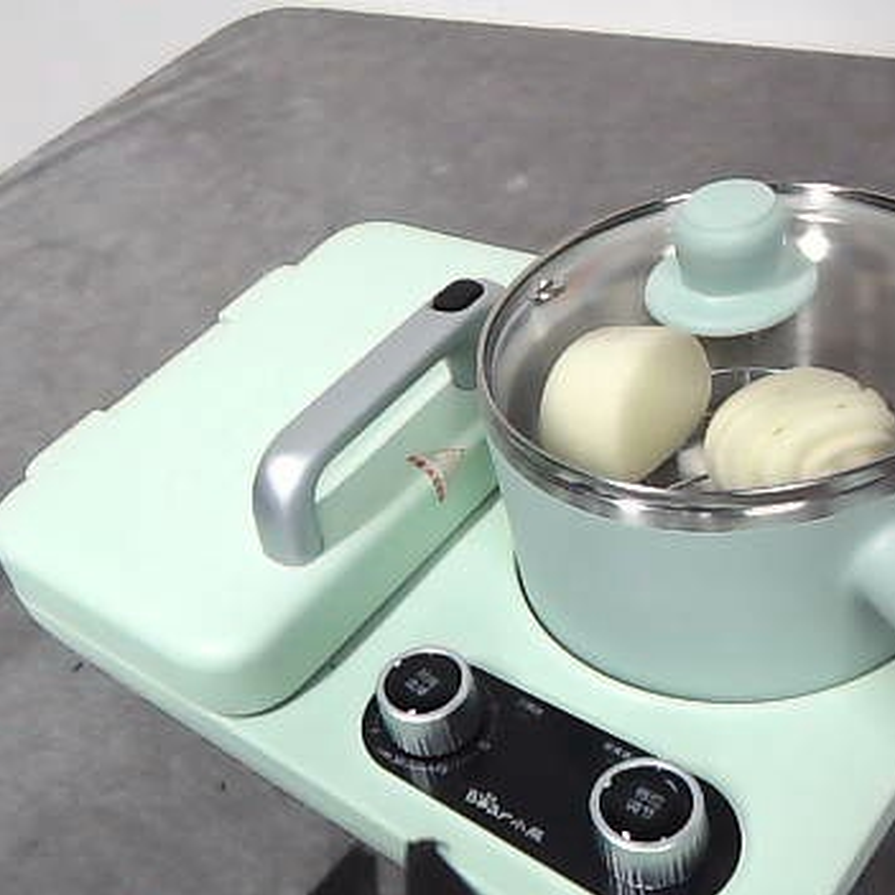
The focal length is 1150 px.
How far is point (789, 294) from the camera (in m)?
0.34
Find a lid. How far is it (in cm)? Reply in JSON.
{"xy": [750, 307], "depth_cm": 33.5}
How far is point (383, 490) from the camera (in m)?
0.43
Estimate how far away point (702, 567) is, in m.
0.33
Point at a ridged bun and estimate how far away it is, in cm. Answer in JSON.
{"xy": [799, 429], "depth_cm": 35.5}
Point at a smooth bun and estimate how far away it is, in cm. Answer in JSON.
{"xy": [620, 399], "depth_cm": 38.1}
